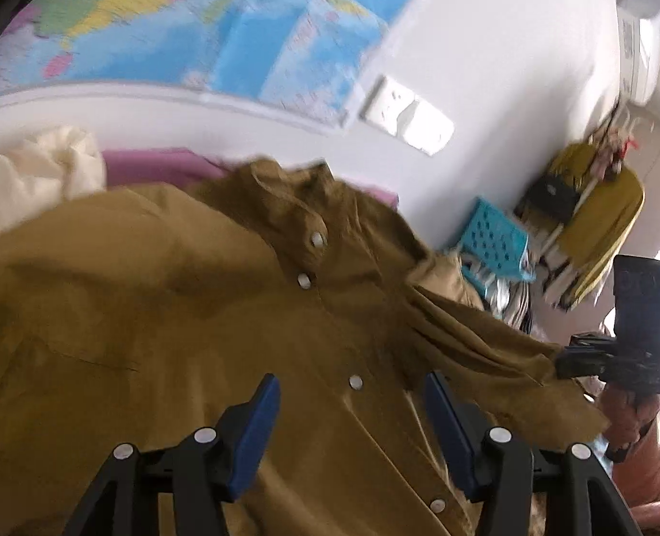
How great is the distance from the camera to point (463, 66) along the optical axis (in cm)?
44.5

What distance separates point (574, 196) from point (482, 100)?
0.640m

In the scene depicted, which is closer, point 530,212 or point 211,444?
point 211,444

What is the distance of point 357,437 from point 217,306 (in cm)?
15.2

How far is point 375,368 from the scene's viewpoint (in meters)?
0.264

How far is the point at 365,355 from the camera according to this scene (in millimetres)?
274

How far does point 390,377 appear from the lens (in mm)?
259

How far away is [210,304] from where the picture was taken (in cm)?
22.2

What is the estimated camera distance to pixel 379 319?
1.021 feet

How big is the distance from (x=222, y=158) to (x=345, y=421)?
1.185 ft

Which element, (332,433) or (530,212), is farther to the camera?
(530,212)

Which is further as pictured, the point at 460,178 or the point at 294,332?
the point at 460,178

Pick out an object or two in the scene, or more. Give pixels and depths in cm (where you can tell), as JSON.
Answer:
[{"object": "pink sheet", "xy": [157, 165], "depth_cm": 31.1}, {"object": "wall map", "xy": [205, 31]}]

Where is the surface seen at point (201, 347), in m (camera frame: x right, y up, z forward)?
(-0.097, -0.057, 0.200)

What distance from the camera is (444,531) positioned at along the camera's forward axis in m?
0.130

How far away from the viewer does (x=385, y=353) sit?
28.3cm

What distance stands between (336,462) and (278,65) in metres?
0.435

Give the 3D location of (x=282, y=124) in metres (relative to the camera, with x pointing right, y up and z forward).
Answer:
(-0.071, 0.210, 0.391)
